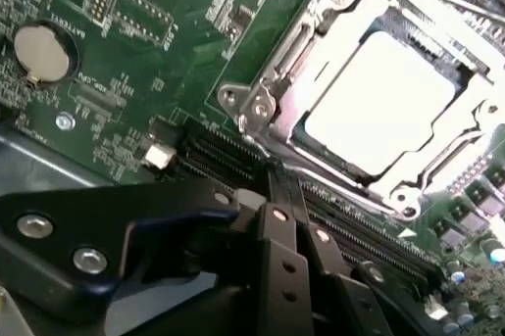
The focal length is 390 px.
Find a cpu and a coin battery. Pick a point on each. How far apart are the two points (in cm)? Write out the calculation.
Cpu: at (378, 90), depth ≈ 13.8 cm
Coin battery: at (44, 53), depth ≈ 14.1 cm
Offset across the image ≈ 12.2 cm
Depth offset = 14.1 − 13.8 = 0.3 cm
Distance = √(offset across the image² + depth offset²) = √(12.2² + 0.3²) = 12.2 cm
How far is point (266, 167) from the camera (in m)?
0.154
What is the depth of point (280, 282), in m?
0.088
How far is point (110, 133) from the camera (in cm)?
16.4
